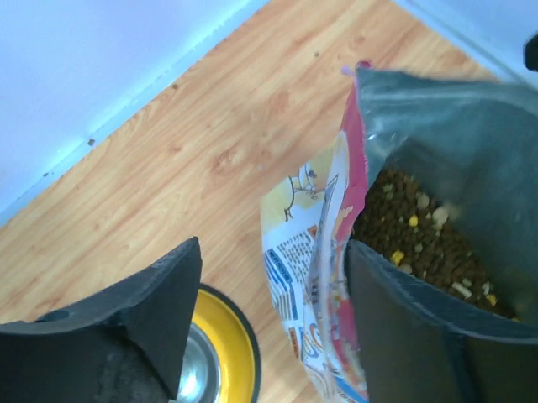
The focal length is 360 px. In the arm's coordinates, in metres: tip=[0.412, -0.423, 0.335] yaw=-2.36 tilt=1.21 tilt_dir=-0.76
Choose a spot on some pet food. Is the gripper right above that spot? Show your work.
Pet food: at (419, 243)
Spot straight below the gripper: (296, 299)
Error right in the image: about 0.115 m
Error up in the image: about 0.039 m
Image right, in the arm's axes = (cos(yaw), sin(yaw)) = (cos(-2.36), sin(-2.36)) = (-0.710, -0.704)
Image up, in the arm's axes = (-sin(yaw), cos(yaw)) = (0.704, -0.710)
Move = error right * image right + error up * image up = 0.115 * (-0.710, -0.704) + 0.039 * (0.704, -0.710) = (-0.054, -0.109) m
New position = tip + move = (0.412, -0.423) + (-0.054, -0.109) = (0.358, -0.532) m
Length of the move = sqrt((-0.054)^2 + (-0.109)^2) = 0.122 m
Lined up (within 0.02 m)? 0.122 >= 0.02, so no
